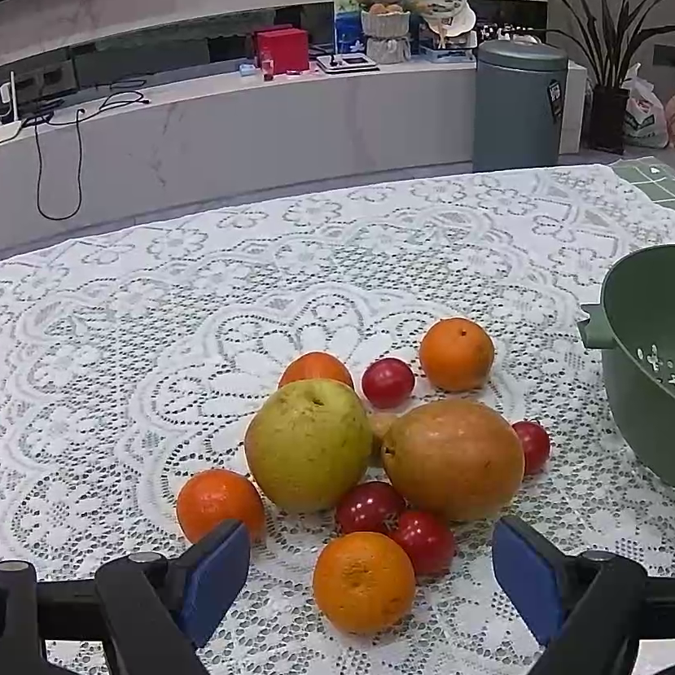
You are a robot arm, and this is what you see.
### Toward which side of the frame must the green pear at (309, 445) be moved to get to the reddish pear at (455, 459)? Say left or right. Return JSON.
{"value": "right"}

### Is the green pear at (309, 445) too wide to fit between the fingers when they open to 0.028 metres? Return JSON.
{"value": true}

### Is the gripper opening of 0.04 metres too narrow to fit around the reddish pear at (455, 459)? Return JSON.
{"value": true}

